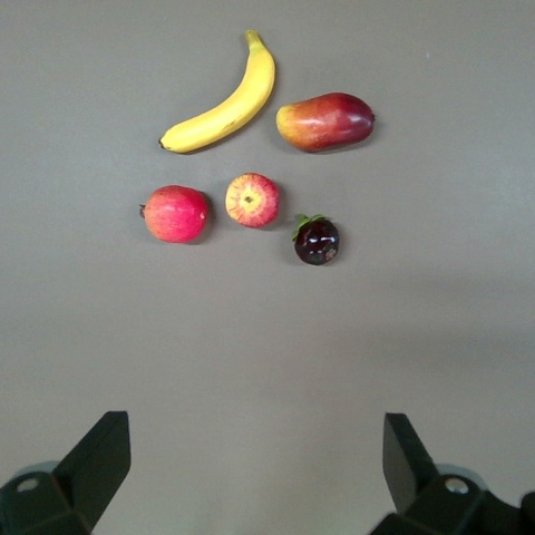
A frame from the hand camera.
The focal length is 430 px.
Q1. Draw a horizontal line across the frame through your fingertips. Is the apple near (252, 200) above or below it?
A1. above

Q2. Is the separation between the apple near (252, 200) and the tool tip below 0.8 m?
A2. yep

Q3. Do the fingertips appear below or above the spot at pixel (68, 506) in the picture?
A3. above

